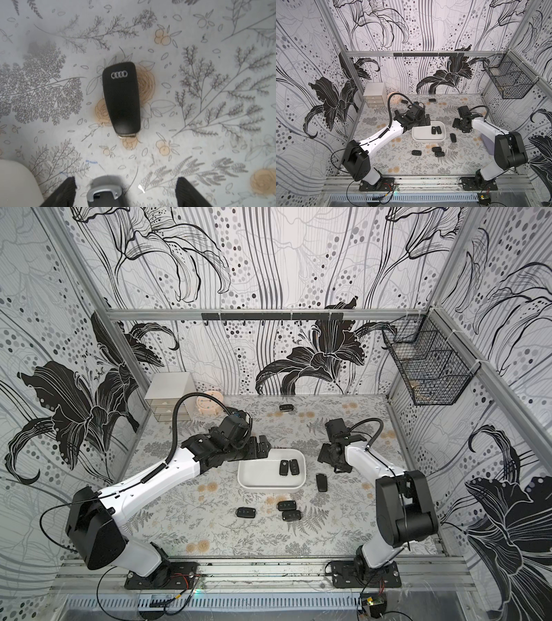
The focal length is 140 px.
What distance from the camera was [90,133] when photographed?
150 mm

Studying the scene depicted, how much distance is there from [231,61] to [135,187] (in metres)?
0.158

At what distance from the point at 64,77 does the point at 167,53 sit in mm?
115

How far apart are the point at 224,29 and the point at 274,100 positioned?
0.082 meters

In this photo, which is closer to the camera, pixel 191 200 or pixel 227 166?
pixel 191 200

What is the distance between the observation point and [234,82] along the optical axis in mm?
146

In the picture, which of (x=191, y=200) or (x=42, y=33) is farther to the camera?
(x=42, y=33)

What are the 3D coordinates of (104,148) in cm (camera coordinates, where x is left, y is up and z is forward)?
(3.9, -4.7, 15.0)

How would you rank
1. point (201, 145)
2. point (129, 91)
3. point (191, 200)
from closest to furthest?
point (191, 200) → point (129, 91) → point (201, 145)

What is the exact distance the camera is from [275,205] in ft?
0.501

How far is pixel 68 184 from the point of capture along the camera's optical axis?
0.261 ft

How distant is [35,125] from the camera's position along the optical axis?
0.491 ft

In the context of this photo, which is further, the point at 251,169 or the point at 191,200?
the point at 251,169

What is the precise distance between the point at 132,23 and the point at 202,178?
0.170 m

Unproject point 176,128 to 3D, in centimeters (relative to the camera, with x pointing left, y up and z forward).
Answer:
(-4.1, -2.5, 14.9)

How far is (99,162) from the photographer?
151mm

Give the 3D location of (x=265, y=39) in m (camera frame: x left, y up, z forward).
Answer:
(-0.121, 0.056, 0.144)

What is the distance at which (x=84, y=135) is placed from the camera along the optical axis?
0.492 feet

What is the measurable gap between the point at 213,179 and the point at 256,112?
7.7 cm

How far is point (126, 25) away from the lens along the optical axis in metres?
0.144

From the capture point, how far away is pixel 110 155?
0.151 m

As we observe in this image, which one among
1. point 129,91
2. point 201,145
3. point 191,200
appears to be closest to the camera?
point 191,200

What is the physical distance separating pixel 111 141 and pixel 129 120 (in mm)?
38
